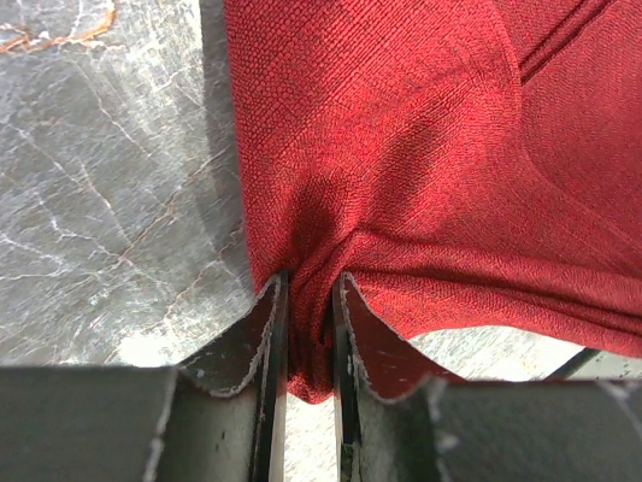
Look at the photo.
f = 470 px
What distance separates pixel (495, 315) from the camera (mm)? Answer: Somewhere near 187 mm.
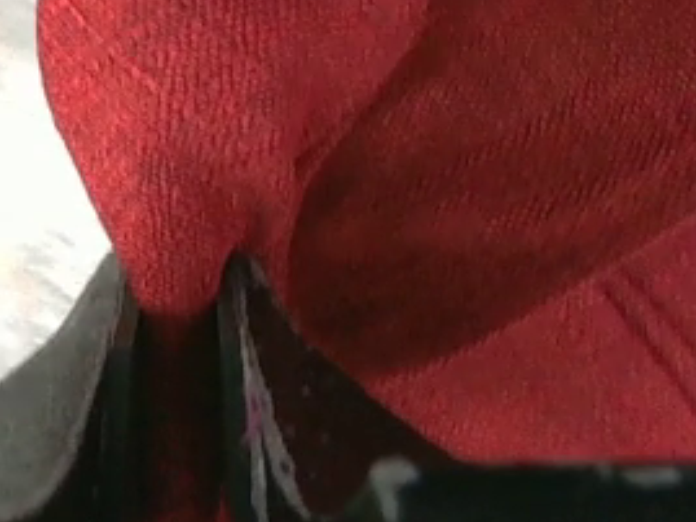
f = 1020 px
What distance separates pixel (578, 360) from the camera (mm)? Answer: Somewhere near 151 mm.
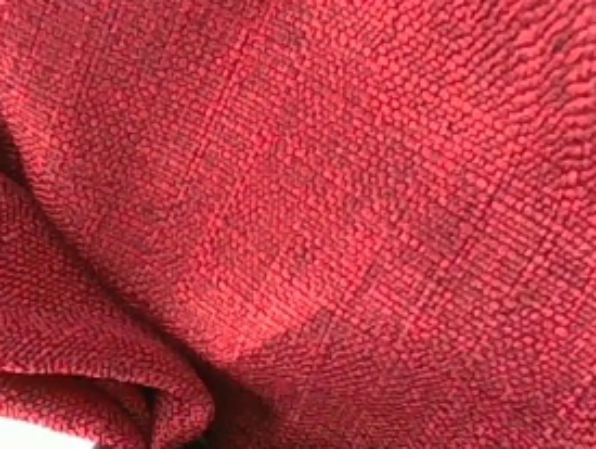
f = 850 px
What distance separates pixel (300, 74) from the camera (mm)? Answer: Somewhere near 103 mm.
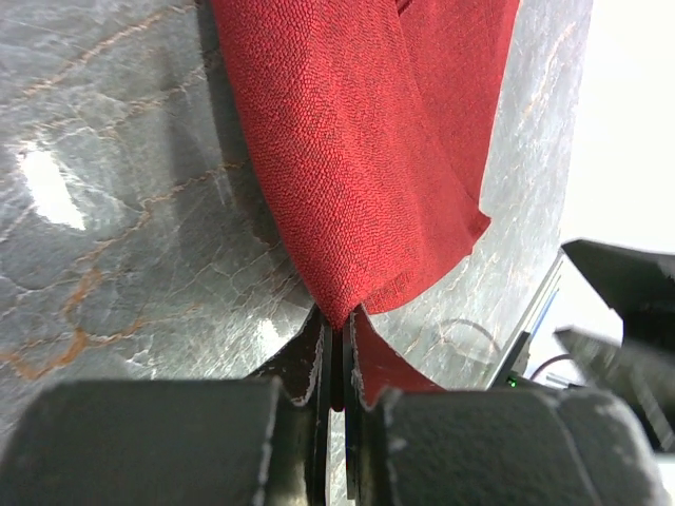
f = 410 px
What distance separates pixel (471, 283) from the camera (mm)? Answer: Somewhere near 352 mm.
